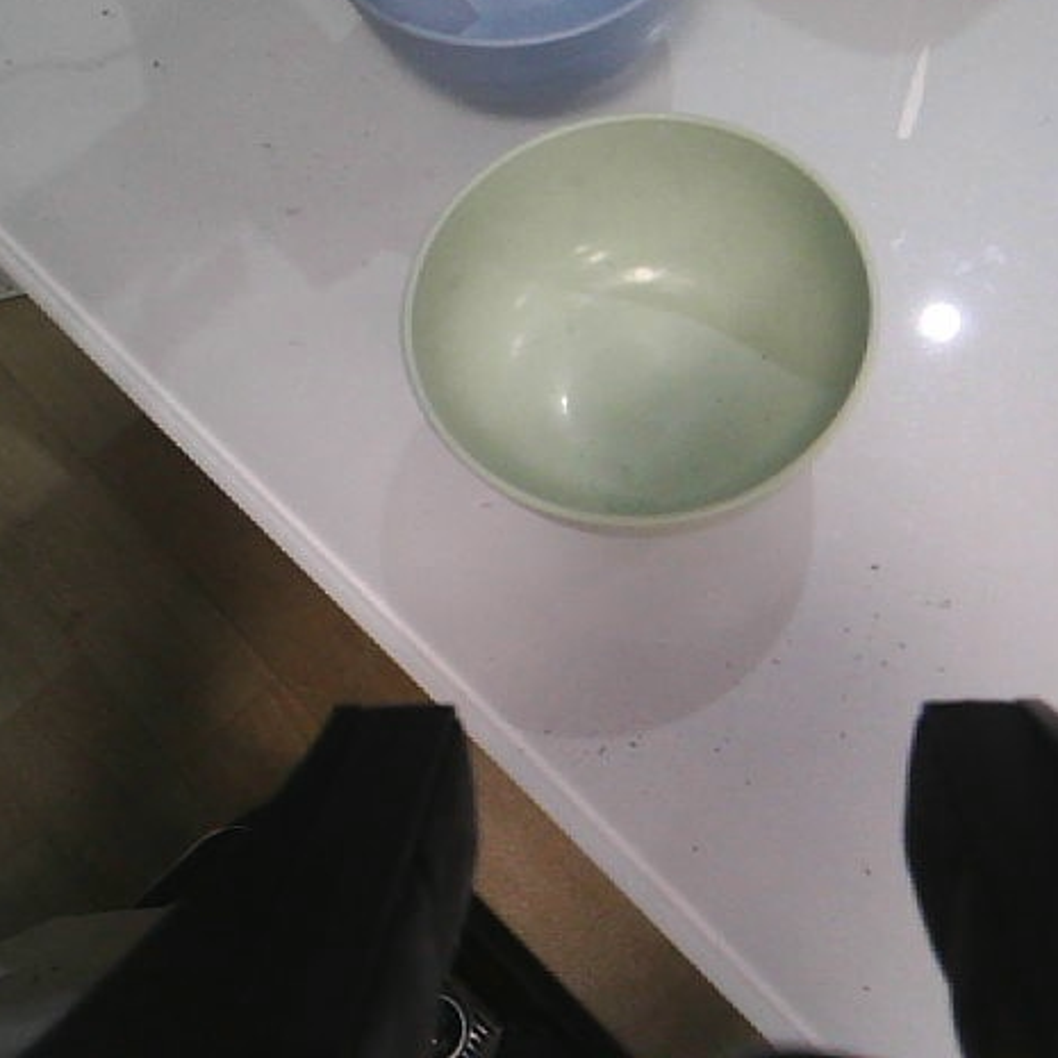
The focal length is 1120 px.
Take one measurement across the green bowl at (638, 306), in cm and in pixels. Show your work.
True size ≈ 12.8 cm
Edges: (406, 321), (870, 321)
Size in pixels = 870 − 406 = 464 px
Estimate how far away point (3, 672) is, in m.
1.174
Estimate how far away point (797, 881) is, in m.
0.313
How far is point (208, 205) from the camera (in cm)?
40.7
